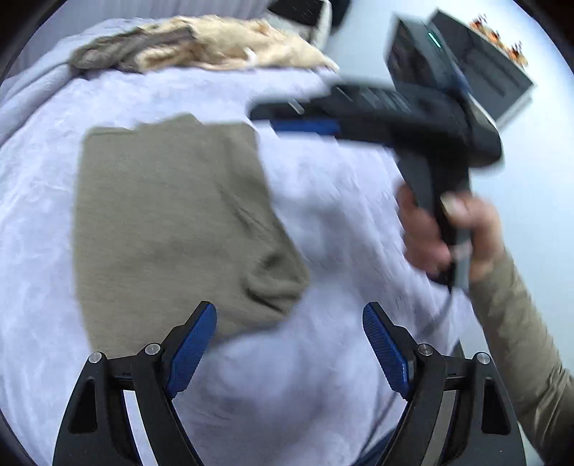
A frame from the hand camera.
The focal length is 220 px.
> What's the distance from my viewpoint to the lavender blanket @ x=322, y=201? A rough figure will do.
30 centimeters
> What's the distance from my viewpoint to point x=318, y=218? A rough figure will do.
28 centimeters
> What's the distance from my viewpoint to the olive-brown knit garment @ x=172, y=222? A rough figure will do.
20 centimeters
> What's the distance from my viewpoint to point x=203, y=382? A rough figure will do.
15 centimeters
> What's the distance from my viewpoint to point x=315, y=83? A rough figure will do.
49 centimeters
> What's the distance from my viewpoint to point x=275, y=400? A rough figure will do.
16 centimeters
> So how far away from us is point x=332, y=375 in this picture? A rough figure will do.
19 centimeters
